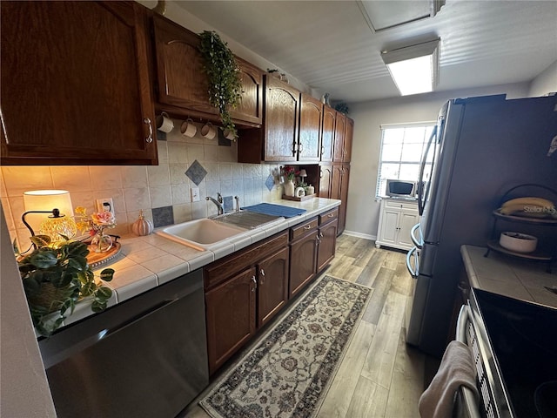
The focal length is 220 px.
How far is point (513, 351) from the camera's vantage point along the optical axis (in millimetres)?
623

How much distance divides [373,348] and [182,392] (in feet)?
4.45

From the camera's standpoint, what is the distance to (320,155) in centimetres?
283

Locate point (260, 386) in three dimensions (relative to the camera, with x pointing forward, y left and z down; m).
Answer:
(1.37, 0.11, 1.12)

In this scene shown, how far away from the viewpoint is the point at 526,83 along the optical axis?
266cm

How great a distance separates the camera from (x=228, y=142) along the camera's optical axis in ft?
6.41

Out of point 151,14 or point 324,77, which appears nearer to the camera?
point 151,14

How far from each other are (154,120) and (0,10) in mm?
522

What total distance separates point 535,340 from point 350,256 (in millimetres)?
2656

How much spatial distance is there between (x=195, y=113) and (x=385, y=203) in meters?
3.09

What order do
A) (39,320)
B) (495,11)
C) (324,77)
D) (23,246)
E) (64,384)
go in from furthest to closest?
1. (324,77)
2. (495,11)
3. (23,246)
4. (64,384)
5. (39,320)

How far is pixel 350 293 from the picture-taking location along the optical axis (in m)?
2.37

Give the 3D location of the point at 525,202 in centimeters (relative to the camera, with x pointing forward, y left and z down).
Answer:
(120, -136, -4)

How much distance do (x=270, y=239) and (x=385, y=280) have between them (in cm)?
182

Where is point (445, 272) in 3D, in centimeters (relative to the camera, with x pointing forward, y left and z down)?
(147, -113, 43)

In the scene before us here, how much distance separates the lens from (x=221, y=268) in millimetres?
1256

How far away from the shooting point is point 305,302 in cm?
220

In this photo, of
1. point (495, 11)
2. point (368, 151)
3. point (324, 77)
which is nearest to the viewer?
point (495, 11)

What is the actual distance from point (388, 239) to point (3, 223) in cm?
391

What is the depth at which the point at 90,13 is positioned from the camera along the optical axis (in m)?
0.87

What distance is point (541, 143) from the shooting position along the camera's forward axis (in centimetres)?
121

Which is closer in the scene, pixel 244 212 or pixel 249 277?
pixel 249 277

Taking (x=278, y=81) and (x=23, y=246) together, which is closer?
(x=23, y=246)
